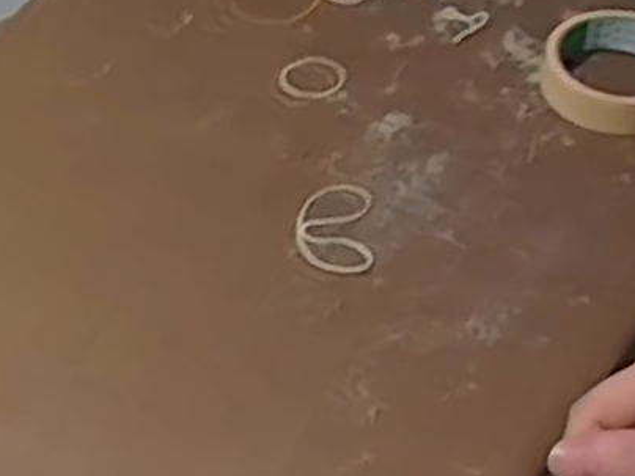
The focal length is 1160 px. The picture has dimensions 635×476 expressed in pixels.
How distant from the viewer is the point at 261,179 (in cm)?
71.9

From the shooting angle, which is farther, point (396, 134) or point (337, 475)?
point (396, 134)

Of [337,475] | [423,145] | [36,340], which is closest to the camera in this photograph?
[337,475]

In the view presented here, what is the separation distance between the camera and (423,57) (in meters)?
0.77

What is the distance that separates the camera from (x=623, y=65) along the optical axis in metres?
0.75

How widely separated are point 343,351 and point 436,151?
6.27 inches

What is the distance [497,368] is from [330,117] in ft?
0.72

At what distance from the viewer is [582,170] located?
70.3 centimetres

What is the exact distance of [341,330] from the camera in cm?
61.4

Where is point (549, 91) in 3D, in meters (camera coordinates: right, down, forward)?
(0.143, -0.090, 0.735)

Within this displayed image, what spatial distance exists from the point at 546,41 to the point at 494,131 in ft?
0.28

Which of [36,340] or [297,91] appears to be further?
[297,91]

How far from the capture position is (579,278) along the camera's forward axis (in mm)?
642

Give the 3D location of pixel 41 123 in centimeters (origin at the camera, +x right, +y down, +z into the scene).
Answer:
(-17.7, -7.3, 75.0)

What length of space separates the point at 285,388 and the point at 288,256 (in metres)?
0.09

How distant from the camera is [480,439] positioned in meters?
0.57

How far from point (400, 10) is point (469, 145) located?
14.2cm

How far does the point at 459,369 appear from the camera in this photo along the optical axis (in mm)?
598

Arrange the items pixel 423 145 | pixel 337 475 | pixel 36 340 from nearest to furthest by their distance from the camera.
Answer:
pixel 337 475 → pixel 36 340 → pixel 423 145

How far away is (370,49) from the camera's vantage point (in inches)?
30.79

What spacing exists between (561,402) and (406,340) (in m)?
0.09

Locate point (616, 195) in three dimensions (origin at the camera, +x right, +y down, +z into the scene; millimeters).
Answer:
(174, -24, 688)

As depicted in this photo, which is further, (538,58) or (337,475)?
(538,58)
